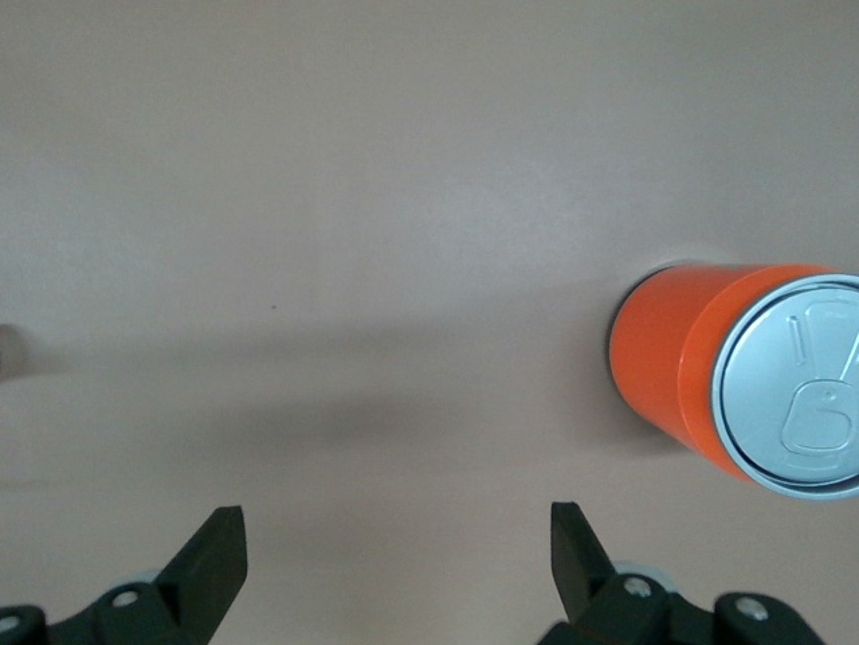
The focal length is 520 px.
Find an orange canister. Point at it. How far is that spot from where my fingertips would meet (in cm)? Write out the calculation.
Where the fingertips would meet: pixel (398, 514), depth ~ 16.4 cm
Orange canister: pixel (734, 359), depth ~ 37.1 cm
Forward = object depth - fingertip depth = 37.1 - 16.4 = 20.7 cm
Right of the fingertips ~ 22.8 cm
Down from the fingertips ~ -3.5 cm
Straight-line distance = sqrt(forward**2 + right**2 + down**2) = sqrt(20.7**2 + 22.8**2 + (-3.5)**2) = 31.0 cm
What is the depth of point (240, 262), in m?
0.565
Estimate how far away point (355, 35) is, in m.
0.538
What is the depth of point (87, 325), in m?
0.574
